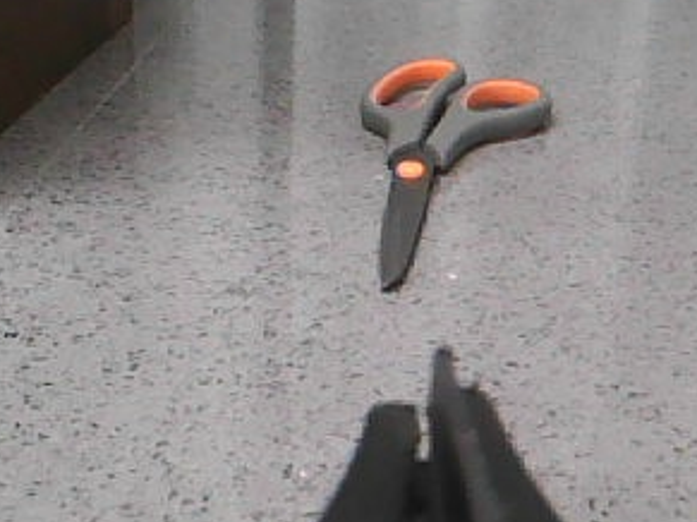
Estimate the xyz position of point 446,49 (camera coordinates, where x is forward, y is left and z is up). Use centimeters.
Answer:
(59.2, -5.0, 10.8)

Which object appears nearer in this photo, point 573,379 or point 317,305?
point 573,379

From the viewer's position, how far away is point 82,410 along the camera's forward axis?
0.980 ft

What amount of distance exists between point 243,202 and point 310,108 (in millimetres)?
101

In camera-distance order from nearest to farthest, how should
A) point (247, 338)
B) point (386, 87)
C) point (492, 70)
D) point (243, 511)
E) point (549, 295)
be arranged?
point (243, 511) → point (247, 338) → point (549, 295) → point (386, 87) → point (492, 70)

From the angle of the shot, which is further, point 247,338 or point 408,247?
point 408,247

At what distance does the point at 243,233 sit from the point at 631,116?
0.683ft

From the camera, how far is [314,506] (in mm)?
269

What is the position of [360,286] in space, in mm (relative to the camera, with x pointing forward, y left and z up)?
(360, -4, -8)

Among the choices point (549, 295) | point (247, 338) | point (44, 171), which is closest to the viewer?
point (247, 338)

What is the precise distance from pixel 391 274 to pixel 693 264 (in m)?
0.101

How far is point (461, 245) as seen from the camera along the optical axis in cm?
38.8

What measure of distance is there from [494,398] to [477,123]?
0.604ft

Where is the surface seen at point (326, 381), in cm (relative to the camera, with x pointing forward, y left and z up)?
(31.3, 0.5, -3.1)

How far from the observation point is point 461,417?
0.358ft

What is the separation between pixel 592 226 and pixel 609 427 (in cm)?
12.1

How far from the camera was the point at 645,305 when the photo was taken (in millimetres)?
357

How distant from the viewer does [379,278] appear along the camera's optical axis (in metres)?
0.365

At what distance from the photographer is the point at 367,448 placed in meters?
0.102

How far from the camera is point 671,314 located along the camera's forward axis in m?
0.351

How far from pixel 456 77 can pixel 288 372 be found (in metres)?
0.232

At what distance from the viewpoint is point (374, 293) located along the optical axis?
358 millimetres

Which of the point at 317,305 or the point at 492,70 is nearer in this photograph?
the point at 317,305
